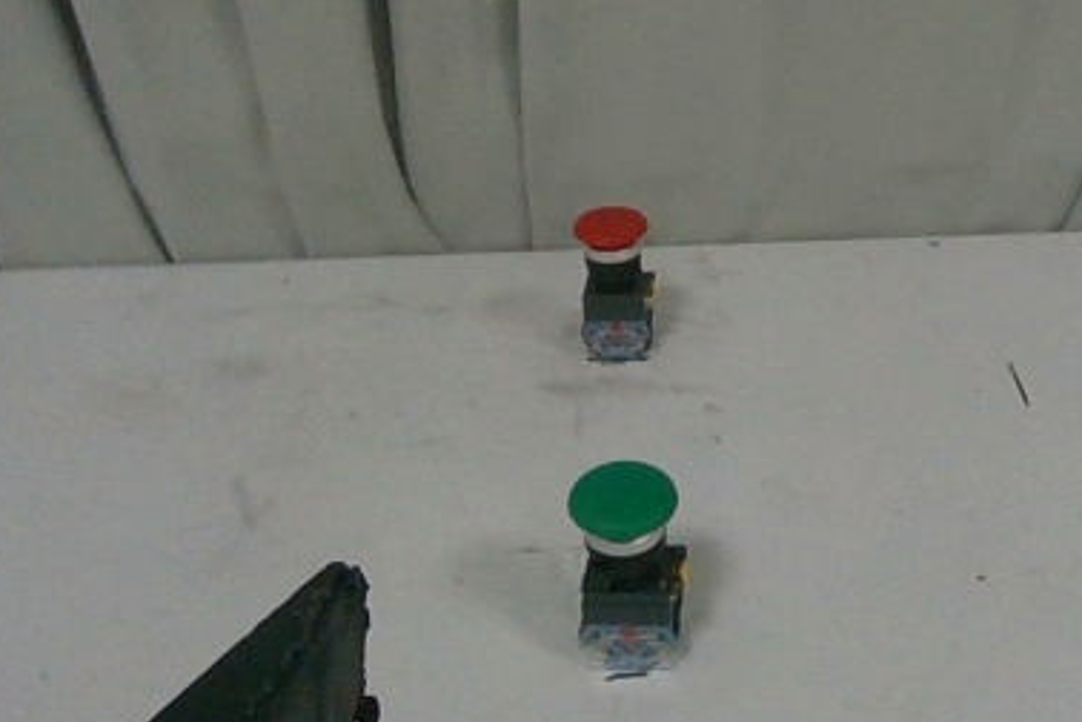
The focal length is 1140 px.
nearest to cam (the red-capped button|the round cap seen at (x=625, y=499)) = The round cap
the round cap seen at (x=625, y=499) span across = 1.5 in
